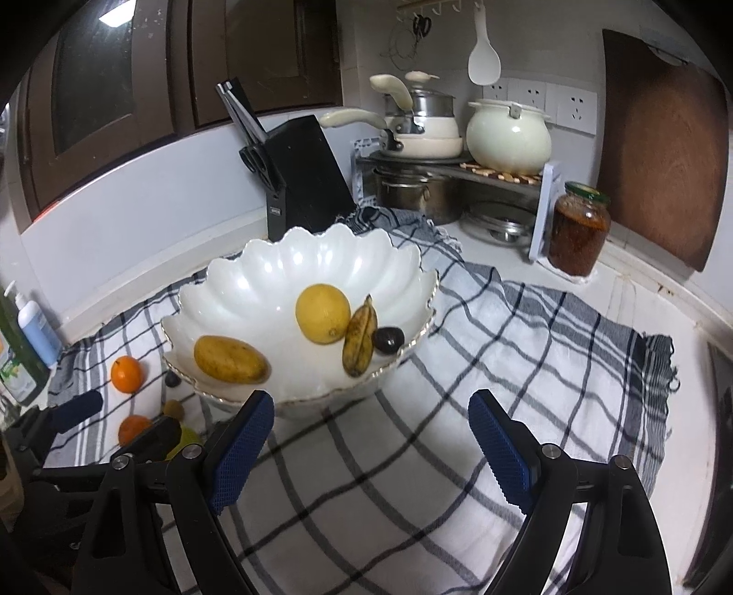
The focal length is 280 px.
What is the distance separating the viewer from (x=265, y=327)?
1.037 feet

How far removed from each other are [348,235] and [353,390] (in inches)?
9.65

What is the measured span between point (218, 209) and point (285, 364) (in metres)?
0.379

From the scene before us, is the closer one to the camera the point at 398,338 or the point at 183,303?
the point at 398,338

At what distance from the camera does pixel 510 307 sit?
323 mm

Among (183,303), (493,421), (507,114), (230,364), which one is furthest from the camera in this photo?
(507,114)

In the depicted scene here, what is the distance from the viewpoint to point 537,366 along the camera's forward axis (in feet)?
0.825

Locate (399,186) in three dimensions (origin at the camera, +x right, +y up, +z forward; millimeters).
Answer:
(53, 242, 490)

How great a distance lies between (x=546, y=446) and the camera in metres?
0.068

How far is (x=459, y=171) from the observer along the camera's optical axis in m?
0.411

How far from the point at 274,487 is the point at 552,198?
497 millimetres

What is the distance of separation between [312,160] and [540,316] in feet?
1.382

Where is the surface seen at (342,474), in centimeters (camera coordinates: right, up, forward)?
(-2.1, -12.0, 18.8)

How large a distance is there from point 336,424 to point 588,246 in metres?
0.434

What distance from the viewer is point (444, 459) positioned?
0.633ft

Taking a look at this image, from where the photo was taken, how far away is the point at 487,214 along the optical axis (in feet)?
1.541

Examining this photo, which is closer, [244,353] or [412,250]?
[244,353]

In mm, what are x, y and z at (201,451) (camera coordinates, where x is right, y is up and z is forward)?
(-51, -41, 67)

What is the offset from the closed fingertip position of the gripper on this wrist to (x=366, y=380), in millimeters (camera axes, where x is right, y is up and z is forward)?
(-4, -5, 46)

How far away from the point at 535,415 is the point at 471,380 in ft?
0.234

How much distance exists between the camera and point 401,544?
143mm

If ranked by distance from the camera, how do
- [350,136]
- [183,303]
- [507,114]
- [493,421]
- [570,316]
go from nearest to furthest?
[493,421] → [183,303] → [570,316] → [507,114] → [350,136]

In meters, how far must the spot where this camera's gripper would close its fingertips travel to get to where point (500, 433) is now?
0.065

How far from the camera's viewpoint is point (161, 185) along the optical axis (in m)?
0.358

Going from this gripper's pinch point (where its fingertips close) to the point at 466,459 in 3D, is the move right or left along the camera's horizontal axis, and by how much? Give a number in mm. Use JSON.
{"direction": "right", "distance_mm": 73}

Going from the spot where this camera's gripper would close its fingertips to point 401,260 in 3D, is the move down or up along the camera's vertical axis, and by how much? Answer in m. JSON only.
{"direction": "up", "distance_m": 0.101}

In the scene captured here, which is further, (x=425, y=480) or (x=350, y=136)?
(x=350, y=136)
